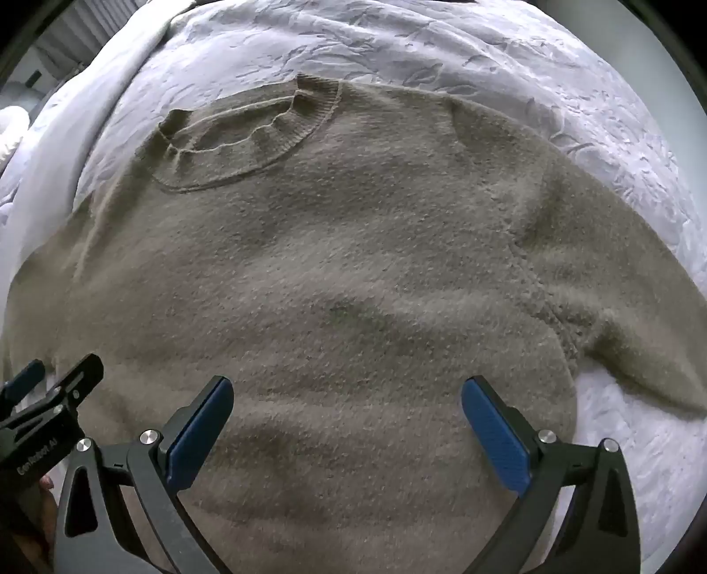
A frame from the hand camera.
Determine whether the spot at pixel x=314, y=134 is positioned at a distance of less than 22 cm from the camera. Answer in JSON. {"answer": true}
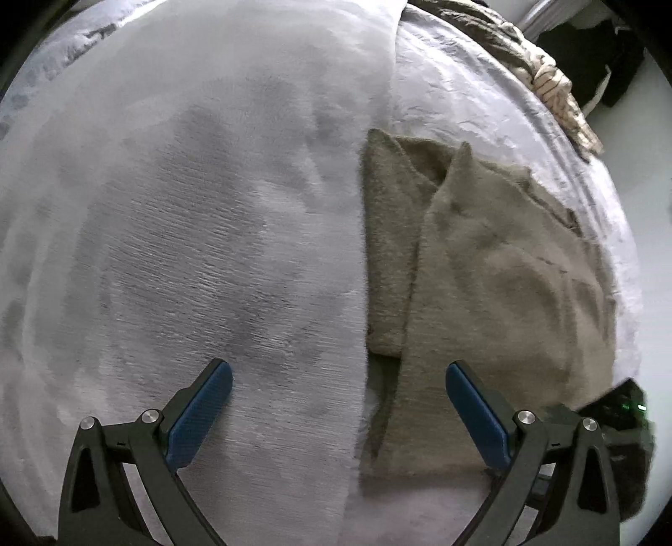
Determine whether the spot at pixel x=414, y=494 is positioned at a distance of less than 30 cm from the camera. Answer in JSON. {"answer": true}
